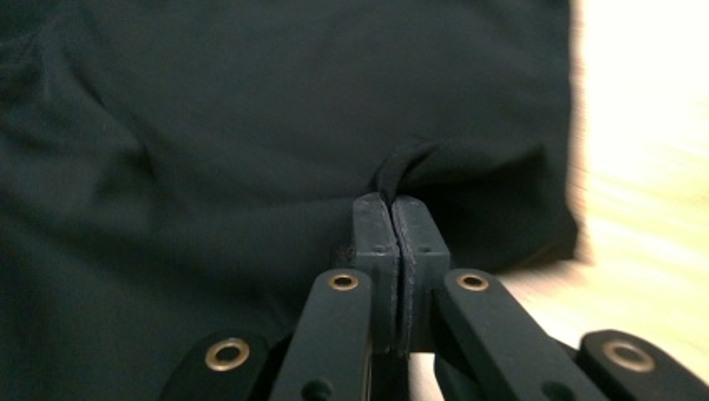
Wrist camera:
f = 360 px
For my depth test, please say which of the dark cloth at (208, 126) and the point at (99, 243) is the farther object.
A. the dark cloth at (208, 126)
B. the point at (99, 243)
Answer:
A.
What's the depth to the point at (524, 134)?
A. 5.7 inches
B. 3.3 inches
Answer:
A.
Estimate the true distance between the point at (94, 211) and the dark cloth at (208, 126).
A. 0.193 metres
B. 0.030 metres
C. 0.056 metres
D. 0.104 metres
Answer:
C.
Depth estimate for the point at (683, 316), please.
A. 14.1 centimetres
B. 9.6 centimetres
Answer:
A.
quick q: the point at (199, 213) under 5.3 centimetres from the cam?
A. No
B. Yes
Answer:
A.
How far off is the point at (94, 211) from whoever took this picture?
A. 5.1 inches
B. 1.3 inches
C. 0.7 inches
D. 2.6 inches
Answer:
A.
